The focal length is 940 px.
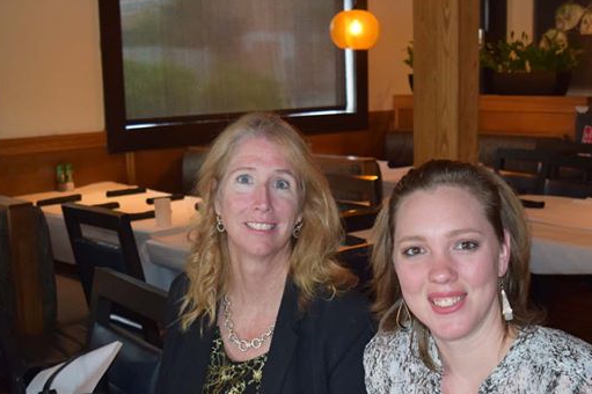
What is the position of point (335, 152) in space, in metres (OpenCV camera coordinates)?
(0.34, -0.38, 8.01)

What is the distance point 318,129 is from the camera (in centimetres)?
782

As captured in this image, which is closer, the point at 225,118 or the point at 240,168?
the point at 240,168

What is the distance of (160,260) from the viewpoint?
420 cm

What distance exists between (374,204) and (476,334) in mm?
3220

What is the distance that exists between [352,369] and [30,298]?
248 cm

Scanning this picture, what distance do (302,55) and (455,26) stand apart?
11.7 ft

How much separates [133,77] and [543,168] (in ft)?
9.75

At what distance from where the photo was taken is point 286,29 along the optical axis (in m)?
7.61

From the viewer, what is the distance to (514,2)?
31.5 feet

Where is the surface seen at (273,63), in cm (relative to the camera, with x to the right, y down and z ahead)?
(-17, -106, 754)

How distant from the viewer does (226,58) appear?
284 inches

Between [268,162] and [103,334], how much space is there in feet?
2.32

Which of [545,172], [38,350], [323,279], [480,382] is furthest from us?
[545,172]

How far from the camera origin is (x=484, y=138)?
7.18 m

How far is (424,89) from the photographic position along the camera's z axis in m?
4.44

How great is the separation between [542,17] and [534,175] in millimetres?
4678

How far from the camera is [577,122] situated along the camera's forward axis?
22.7ft

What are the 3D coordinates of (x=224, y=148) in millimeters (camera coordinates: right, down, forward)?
(-159, -106, 2114)

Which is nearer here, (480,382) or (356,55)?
(480,382)

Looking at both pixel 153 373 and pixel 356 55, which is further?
pixel 356 55

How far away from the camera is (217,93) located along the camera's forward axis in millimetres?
7175

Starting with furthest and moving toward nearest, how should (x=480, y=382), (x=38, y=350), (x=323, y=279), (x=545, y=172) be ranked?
(x=545, y=172), (x=38, y=350), (x=323, y=279), (x=480, y=382)
